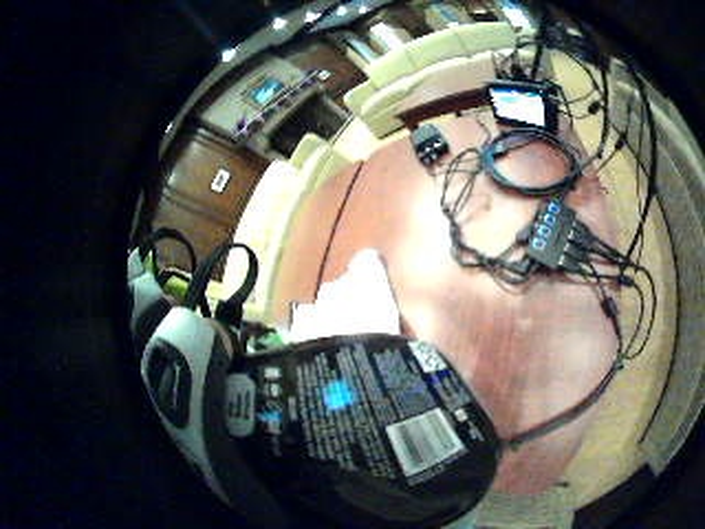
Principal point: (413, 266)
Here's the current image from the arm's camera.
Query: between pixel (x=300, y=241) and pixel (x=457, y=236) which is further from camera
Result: Looks like pixel (x=300, y=241).
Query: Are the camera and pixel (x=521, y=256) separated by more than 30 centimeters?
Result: nope
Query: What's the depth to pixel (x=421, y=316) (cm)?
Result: About 25.8 centimeters from the camera.
